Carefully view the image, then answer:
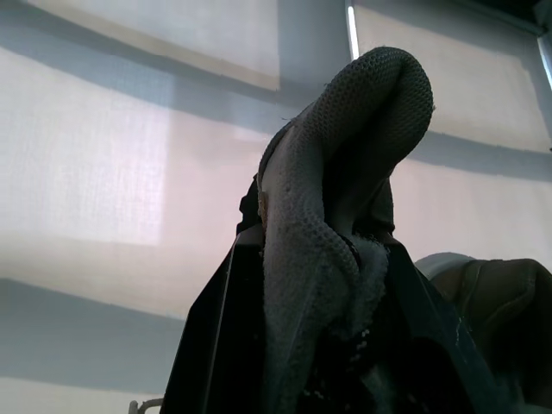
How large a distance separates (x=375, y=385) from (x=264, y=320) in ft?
0.072

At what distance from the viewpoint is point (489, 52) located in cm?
85.7

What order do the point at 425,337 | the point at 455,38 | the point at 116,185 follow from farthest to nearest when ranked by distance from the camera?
1. the point at 455,38
2. the point at 116,185
3. the point at 425,337

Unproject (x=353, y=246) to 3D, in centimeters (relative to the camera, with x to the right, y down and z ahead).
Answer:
(1.4, 0.8, 6.4)

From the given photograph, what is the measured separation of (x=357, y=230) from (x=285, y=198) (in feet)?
0.070

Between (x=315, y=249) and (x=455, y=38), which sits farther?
(x=455, y=38)

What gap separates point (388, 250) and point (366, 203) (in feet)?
0.037

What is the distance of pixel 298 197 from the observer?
61 millimetres

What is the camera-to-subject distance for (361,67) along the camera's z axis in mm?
62

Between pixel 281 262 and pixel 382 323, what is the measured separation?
0.021 metres

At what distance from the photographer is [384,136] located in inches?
2.63

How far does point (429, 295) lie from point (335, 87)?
42 millimetres

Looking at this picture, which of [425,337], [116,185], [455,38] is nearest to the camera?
[425,337]

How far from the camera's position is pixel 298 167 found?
64mm

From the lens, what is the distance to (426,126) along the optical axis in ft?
0.217

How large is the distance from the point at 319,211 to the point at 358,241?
1.2cm

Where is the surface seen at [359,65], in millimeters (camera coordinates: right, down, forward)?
(15, -26, 62)

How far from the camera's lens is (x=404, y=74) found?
0.064 metres

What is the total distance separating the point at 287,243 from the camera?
6.0cm

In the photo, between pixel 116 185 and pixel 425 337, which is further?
pixel 116 185

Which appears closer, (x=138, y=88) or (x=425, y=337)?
(x=425, y=337)

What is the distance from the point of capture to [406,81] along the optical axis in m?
0.064

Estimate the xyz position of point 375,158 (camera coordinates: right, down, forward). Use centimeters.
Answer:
(2.0, -1.0, 6.9)
